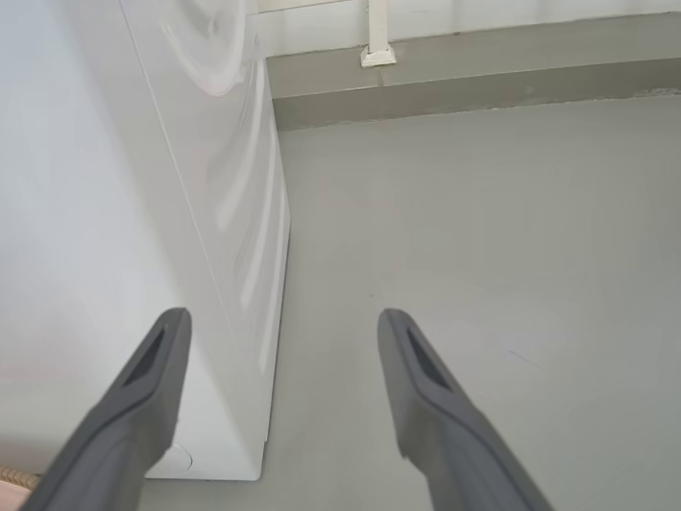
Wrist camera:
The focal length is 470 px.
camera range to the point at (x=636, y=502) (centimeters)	45.0
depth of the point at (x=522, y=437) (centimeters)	50.1
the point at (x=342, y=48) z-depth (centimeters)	119.2
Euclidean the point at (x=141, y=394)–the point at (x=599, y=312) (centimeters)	65.4
